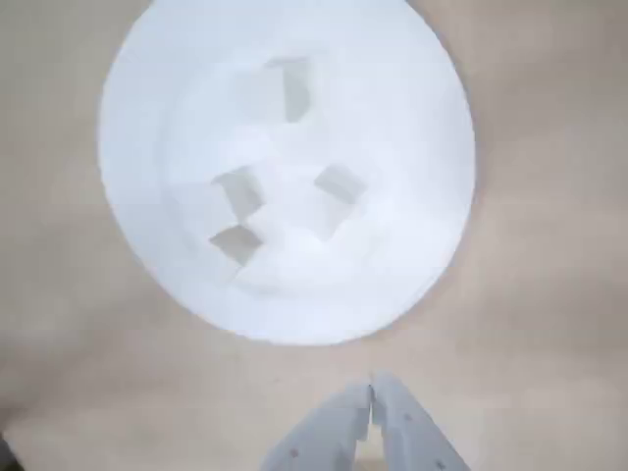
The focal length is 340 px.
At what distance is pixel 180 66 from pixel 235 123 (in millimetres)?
39

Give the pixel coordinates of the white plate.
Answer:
[413,118]

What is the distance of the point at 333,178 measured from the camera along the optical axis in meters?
0.184

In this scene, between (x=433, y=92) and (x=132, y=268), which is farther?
(x=132, y=268)

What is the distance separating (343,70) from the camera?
165 millimetres

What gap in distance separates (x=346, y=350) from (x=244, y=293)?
78 mm

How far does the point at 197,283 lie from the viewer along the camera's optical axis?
224mm

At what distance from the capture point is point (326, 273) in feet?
0.664

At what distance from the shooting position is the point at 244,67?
0.176 meters

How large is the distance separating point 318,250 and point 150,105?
124mm

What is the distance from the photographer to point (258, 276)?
0.700 feet

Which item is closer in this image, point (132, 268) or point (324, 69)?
point (324, 69)

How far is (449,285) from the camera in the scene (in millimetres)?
194

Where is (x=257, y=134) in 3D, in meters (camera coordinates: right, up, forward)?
(-0.016, 0.067, 0.186)

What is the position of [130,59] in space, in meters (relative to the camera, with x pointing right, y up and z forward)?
(-0.083, 0.105, 0.181)

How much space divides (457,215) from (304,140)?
87 millimetres

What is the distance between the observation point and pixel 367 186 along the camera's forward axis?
18.2 cm
